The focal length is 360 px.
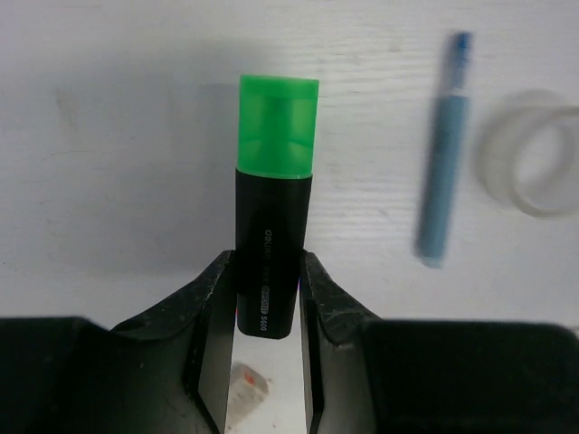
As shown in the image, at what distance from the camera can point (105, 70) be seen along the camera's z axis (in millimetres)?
143

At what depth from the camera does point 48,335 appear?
1.34 inches

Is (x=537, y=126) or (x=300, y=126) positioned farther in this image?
(x=537, y=126)

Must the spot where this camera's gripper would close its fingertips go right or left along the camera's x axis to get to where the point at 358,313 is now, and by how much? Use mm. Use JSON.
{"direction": "right", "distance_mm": 23}

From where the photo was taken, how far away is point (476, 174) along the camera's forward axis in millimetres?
170

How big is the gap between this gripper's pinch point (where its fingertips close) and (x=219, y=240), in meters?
0.03

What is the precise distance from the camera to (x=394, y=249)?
0.592 ft

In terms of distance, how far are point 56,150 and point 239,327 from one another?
0.11 metres

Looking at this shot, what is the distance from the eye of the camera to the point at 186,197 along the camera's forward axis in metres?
0.16

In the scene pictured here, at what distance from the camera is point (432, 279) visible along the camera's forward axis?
0.618 feet

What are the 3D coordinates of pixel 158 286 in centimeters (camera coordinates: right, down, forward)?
(-6.2, 3.3, 17.6)

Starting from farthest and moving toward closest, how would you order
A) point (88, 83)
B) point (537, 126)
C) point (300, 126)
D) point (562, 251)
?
point (562, 251), point (537, 126), point (88, 83), point (300, 126)

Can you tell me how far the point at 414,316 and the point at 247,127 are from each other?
0.14 meters

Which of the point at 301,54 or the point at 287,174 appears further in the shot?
the point at 301,54

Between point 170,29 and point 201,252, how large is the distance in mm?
97

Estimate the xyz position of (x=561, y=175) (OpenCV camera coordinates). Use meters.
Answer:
(0.137, -0.022, 0.173)

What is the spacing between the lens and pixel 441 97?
6.13 inches

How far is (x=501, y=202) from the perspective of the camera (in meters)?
0.18

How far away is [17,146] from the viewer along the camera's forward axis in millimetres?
149

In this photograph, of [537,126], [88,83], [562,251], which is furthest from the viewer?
[562,251]

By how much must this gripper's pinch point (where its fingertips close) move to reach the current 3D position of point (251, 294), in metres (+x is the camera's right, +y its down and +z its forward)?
(-0.007, 0.013, -0.008)

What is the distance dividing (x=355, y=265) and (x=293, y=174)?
0.260ft

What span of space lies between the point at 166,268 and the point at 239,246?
0.06 meters

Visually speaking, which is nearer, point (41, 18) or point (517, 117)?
point (41, 18)

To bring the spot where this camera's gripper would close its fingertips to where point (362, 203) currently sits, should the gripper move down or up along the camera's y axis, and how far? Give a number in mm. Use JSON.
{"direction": "up", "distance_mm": 25}

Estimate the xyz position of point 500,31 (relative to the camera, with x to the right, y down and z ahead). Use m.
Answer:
(0.093, -0.081, 0.150)

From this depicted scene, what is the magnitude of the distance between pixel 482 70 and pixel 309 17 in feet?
0.26
